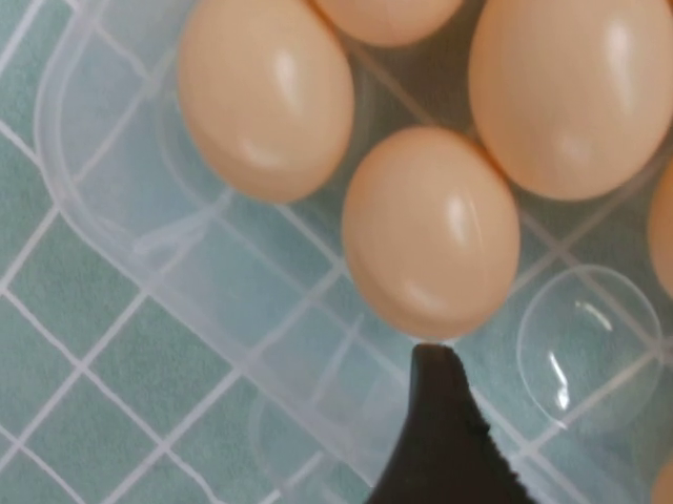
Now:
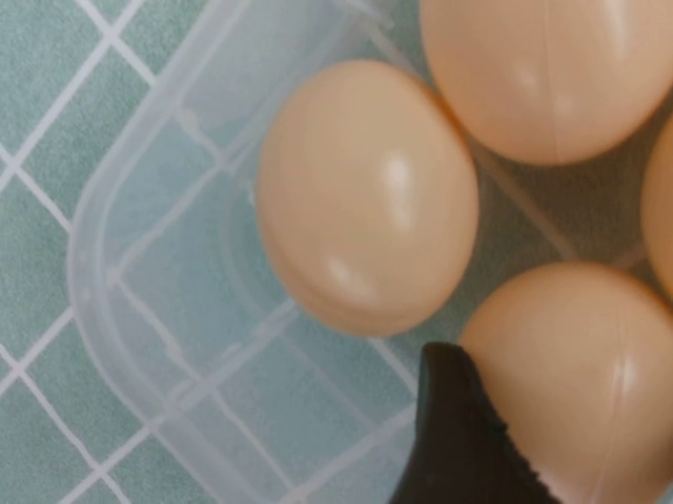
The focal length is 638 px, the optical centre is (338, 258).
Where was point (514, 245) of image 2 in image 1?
[396, 126]
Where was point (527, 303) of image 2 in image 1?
[391, 156]
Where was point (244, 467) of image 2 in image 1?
[205, 342]
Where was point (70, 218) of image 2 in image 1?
[31, 145]
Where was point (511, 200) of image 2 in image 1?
[389, 89]
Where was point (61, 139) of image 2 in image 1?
[16, 76]
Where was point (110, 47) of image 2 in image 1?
out of view
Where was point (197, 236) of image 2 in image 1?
[142, 150]
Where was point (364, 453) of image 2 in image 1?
[300, 314]
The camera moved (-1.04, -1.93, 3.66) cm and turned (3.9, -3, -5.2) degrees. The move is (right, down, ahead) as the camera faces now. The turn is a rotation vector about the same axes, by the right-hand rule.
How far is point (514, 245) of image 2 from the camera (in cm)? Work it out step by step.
In image 1: (396, 126)
Lens distortion: small
Without the rotation = (396, 126) rotated by (-3.9, 3, 5.2) degrees = (439, 177)
Parallax in x = 439 - 514 = -75 px
Pixels from centre = 439 - 338 = 101 px
Depth = (focal length * move right - pixels from centre * move ahead) / parallax = (638 * (-1.04) - 101 * 3.66) / (-75) = (-663.52 - 369.66) / (-75) = -1033.18 / (-75) = 13.8 cm
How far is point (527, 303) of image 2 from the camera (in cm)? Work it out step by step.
In image 1: (391, 156)
Lens distortion: small
Without the rotation = (391, 156) rotated by (-3.9, 3, 5.2) degrees = (431, 206)
Parallax in y = 206 - 303 = -97 px
Pixels from centre = 206 - 258 = -52 px
Depth = (focal length * move down - pixels from centre * move ahead) / parallax = (638 * (-1.93) - (-52) * 3.66) / (-97) = (-1231.34 - (-190.32)) / (-97) = -1041.02 / (-97) = 10.7 cm
